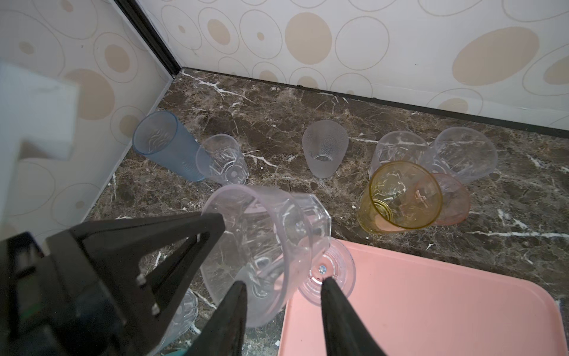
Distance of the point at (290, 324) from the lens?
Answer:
32.8 centimetres
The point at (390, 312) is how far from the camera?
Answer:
31.7 centimetres
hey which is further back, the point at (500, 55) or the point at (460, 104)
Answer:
The point at (460, 104)
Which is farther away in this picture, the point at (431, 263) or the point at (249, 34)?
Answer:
The point at (249, 34)
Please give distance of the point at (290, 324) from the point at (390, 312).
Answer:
16.0 centimetres
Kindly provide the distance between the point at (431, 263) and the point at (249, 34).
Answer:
56.9 centimetres
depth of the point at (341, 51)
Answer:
43.0 centimetres
